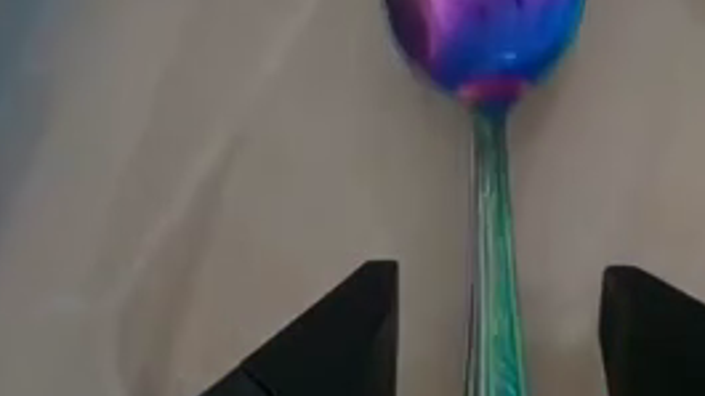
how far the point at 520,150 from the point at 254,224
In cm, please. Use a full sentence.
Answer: The point at 520,150 and the point at 254,224 sit about 6.2 centimetres from each other.
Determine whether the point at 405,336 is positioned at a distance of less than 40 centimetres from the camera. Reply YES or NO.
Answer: YES
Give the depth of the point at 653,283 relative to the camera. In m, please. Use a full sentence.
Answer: The distance from the camera to the point at 653,283 is 0.096 metres.
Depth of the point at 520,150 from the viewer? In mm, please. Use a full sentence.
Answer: The range from the camera to the point at 520,150 is 189 millimetres.
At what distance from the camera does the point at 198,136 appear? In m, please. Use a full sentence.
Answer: From where the picture was taken, the point at 198,136 is about 0.203 metres away.
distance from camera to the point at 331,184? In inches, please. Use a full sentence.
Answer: In this image, the depth of the point at 331,184 is roughly 7.7 inches.
